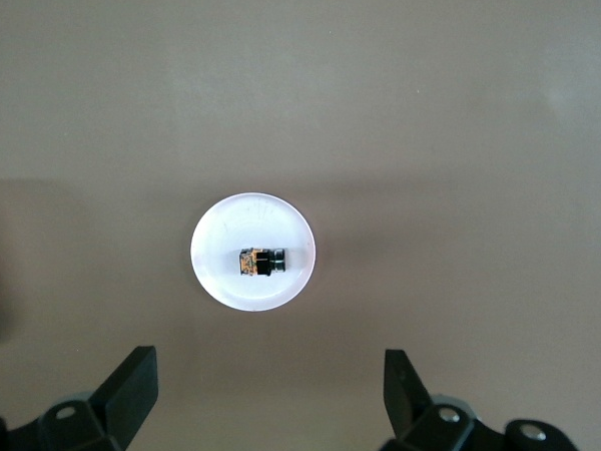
The approach depth from the fingertips to the switch near (262, 263) is about 0.402 metres.
To grasp the switch near (262, 263), the jaws have to slide left.
